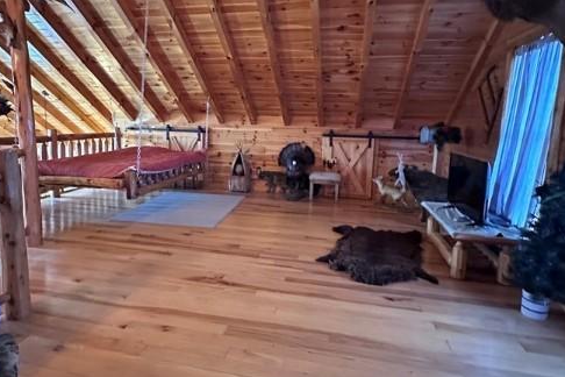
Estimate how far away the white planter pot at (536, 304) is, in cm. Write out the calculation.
Endpoints: (522, 290), (545, 320)
Actual span ≈ 26.3 cm
Span in the image = √((545 − 522)² + (320 − 290)²) = 38 px
Focal length ≈ 370 px
Distance from the camera = focal length × actual span ÷ span in the image = 370 × 26.3 ÷ 38 = 256.1 cm
